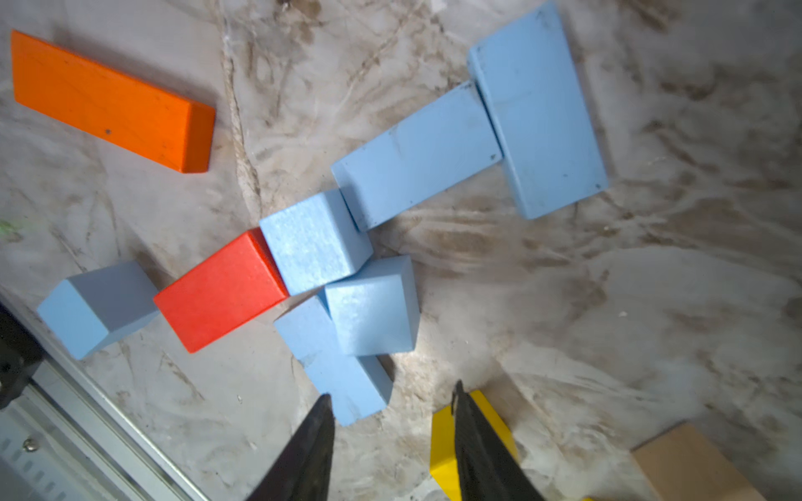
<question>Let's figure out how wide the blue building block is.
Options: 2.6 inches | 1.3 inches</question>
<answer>1.3 inches</answer>
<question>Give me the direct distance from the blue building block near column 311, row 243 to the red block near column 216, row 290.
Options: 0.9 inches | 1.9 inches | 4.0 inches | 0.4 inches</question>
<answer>1.9 inches</answer>
